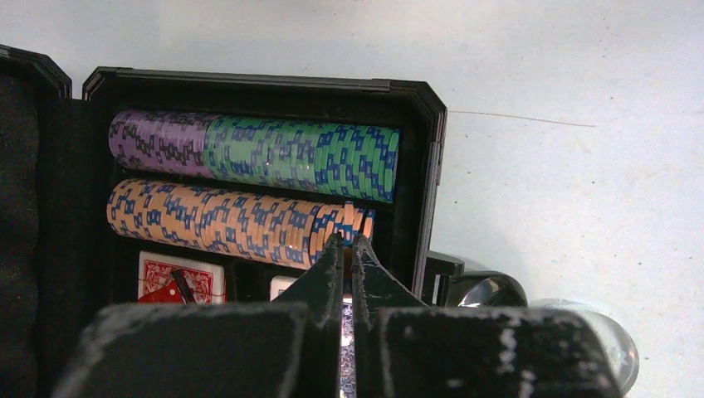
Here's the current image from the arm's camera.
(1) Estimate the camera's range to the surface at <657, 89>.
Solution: 183 millimetres
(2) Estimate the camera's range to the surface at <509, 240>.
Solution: 207 millimetres
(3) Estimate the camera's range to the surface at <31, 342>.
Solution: 221 millimetres
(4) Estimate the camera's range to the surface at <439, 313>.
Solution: 34 millimetres
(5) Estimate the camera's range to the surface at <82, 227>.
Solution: 220 millimetres
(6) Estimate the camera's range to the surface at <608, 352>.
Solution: 194 millimetres
